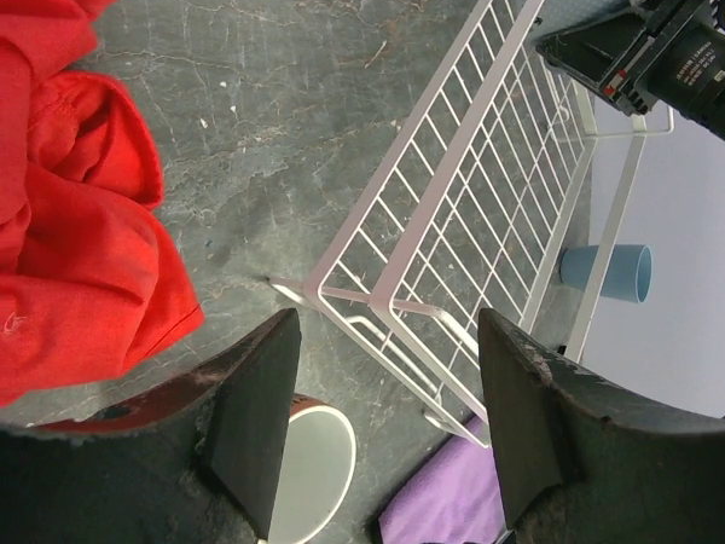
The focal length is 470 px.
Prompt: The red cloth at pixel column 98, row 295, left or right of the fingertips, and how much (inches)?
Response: left 4.6 inches

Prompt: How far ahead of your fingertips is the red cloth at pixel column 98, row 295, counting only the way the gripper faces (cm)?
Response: about 2.7 centimeters

